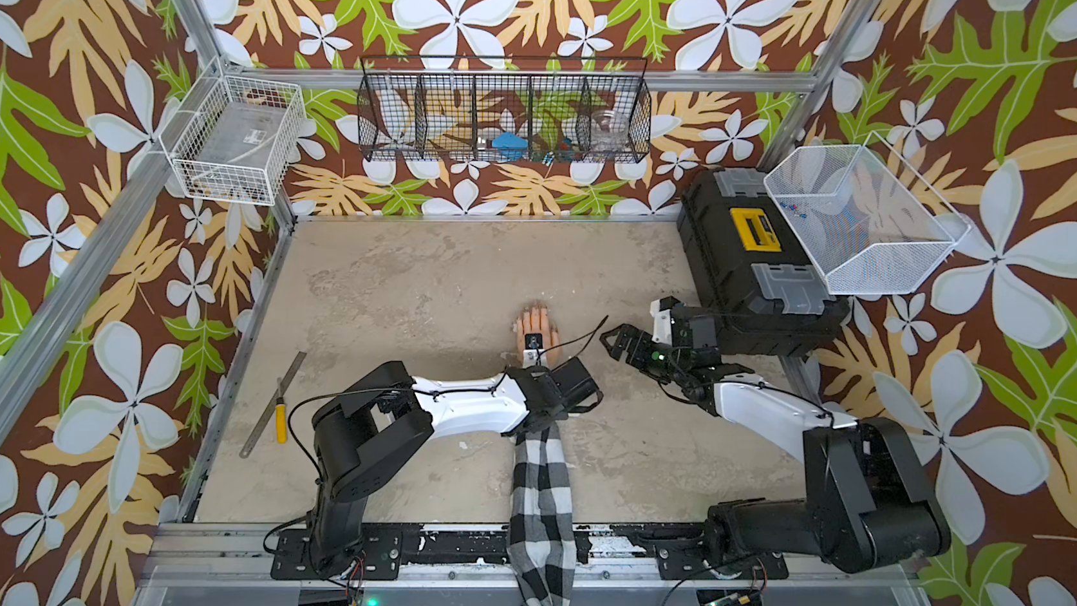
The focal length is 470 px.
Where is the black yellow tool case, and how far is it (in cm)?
(759, 292), 86.9 cm
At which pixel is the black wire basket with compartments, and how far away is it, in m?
(457, 109), 1.001 m
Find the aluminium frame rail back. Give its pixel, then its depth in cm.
(327, 79), 93.7 cm
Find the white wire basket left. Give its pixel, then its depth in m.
(233, 138), 0.869 m
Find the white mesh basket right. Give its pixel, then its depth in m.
(864, 221), 0.845 m
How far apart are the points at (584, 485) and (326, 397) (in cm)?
54.9
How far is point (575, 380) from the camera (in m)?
0.69
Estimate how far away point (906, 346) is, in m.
0.76
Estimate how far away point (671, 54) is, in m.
0.93
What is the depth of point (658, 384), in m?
0.81
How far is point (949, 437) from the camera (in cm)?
68.2
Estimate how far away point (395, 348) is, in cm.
100.1
